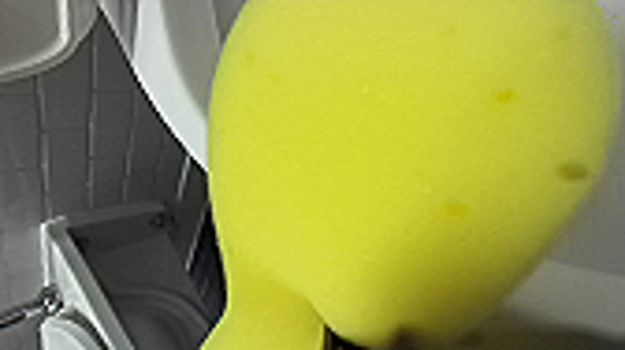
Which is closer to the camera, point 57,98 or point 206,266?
point 57,98

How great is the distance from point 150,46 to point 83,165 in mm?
577

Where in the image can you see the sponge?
[399,169]

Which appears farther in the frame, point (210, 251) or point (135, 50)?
point (210, 251)

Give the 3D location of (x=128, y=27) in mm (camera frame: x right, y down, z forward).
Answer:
(-141, -121, 260)

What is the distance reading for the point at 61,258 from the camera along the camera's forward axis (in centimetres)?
67.7

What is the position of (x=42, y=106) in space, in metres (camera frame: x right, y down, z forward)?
(-0.463, -0.128, 0.572)

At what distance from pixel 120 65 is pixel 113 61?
0.015m

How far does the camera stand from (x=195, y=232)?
1112 millimetres

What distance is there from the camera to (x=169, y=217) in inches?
37.98

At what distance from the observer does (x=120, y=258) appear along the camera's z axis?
852 mm

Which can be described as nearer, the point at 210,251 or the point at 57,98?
the point at 57,98

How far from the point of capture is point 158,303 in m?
0.772

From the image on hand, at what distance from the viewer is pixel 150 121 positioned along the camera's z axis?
73.1 centimetres

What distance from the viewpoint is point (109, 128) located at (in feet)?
2.225

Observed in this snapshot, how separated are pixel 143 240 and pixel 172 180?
0.192m

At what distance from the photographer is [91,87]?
0.605 m

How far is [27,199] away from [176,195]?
13.51 inches
